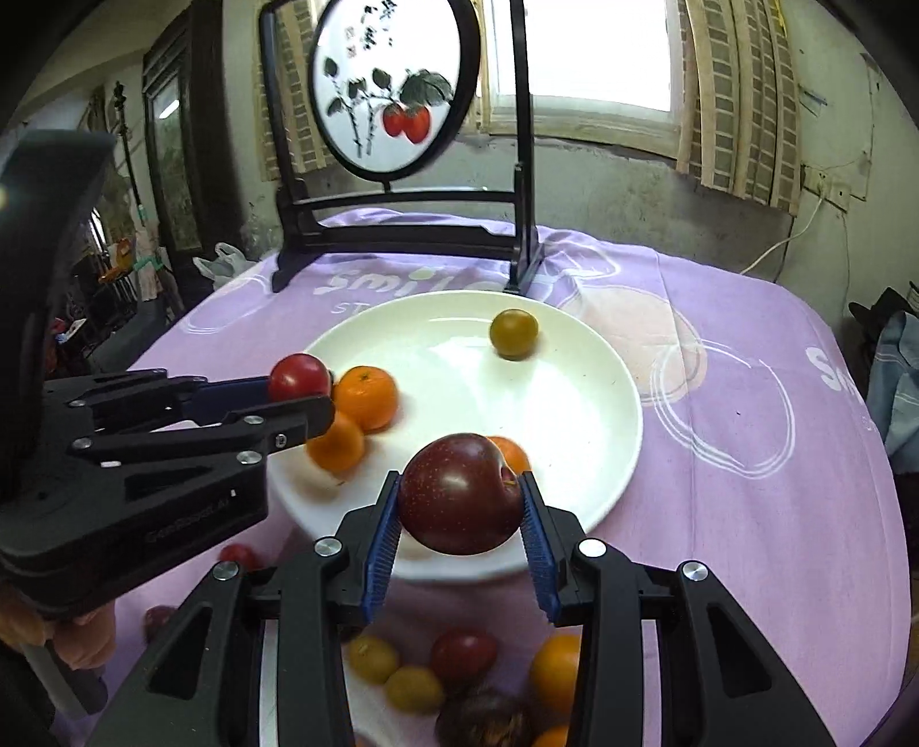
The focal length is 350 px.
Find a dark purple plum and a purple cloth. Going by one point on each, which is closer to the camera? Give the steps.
Dark purple plum: at (460, 495), depth ≈ 9.5 cm
Purple cloth: at (747, 489), depth ≈ 17.8 cm
Comparison: 9.5 < 17.8
Closer to the camera: dark purple plum
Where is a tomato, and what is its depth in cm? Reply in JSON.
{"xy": [299, 377], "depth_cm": 14.7}
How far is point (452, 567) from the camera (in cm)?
14.8
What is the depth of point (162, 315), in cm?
135.2
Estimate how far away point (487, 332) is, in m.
0.310
